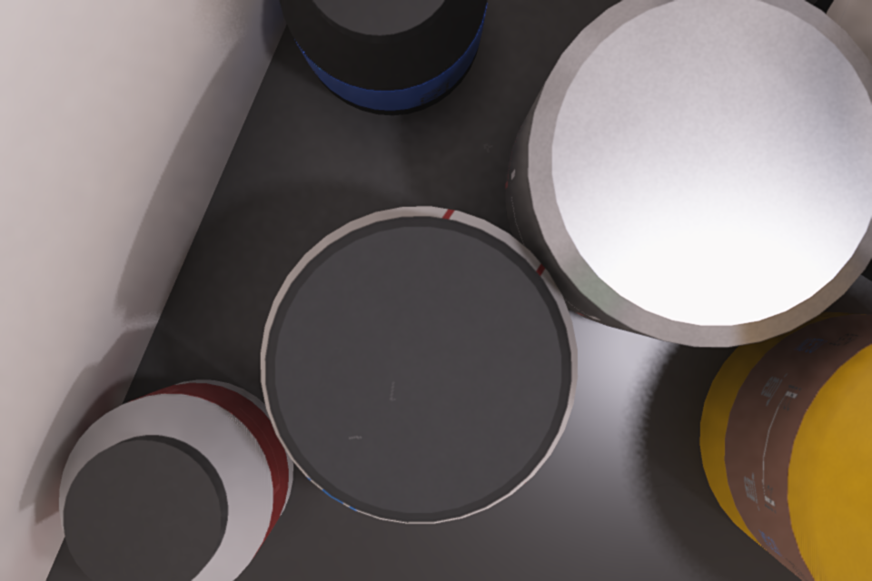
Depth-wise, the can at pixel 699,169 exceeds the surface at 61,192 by 4.7 centimeters.
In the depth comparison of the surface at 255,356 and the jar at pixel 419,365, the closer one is the jar at pixel 419,365.
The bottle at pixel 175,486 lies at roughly 36.4 centimeters from the camera.
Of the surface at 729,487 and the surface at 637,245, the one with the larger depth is the surface at 729,487.
